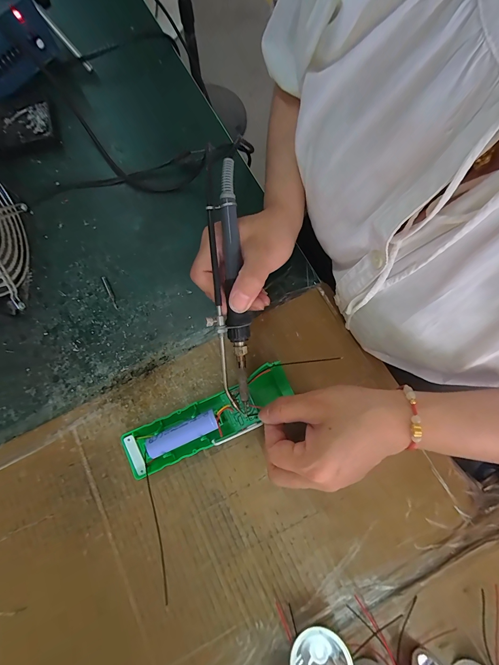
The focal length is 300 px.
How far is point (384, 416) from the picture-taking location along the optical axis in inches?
8.12

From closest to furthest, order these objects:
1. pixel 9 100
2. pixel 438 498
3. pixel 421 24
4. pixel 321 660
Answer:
pixel 421 24 < pixel 321 660 < pixel 438 498 < pixel 9 100

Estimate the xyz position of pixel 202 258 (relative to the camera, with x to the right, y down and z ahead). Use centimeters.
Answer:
(-3.9, -6.1, 24.6)

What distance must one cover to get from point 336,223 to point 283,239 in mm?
45

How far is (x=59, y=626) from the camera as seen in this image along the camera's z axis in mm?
244

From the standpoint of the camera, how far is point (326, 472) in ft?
0.673

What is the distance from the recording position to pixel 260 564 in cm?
25.8

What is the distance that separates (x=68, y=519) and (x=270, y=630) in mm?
193

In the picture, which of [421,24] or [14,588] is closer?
[421,24]

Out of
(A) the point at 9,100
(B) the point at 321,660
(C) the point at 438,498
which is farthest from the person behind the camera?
(A) the point at 9,100

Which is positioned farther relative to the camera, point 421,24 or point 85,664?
point 85,664

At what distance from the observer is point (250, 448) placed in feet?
0.931

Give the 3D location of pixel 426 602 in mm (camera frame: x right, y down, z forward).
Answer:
(139, 213, 239)

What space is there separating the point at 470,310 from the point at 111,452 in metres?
0.309

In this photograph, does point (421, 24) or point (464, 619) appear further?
point (464, 619)

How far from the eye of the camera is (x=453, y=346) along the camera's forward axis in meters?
0.216

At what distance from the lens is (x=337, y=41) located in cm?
17.8

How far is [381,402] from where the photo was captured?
210mm

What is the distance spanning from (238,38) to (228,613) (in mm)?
1447

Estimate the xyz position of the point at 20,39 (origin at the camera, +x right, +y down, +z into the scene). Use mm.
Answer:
(-200, -255, 255)

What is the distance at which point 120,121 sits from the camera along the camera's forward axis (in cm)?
42.6

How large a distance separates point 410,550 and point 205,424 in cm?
20.5

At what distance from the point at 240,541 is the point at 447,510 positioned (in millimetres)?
183
